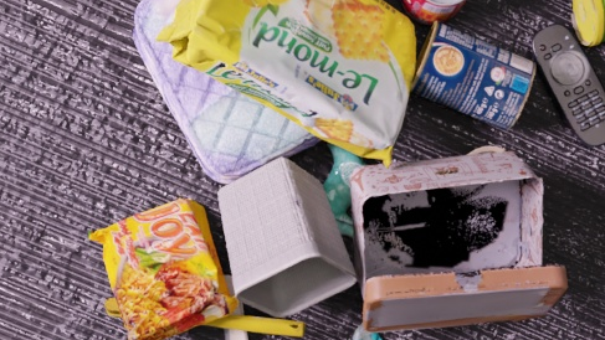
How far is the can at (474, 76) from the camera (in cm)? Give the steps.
Endpoints: (422, 52), (528, 97)
Real size ≈ 11.4 cm
Apparent size = sqrt((528 - 422)^2 + (97 - 52)^2) = 115 px
Focal length ≈ 1140 px
Distance from the camera = focal length * real size / apparent size = 1140 * 11.4 / 115 = 113.0 cm
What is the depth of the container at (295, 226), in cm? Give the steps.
Endpoints: (251, 172), (305, 309)
Real size ≈ 13.7 cm
Apparent size = sqrt((305 - 251)^2 + (309 - 172)^2) = 147 px
Distance from the camera = focal length * real size / apparent size = 1140 * 13.7 / 147 = 106.2 cm
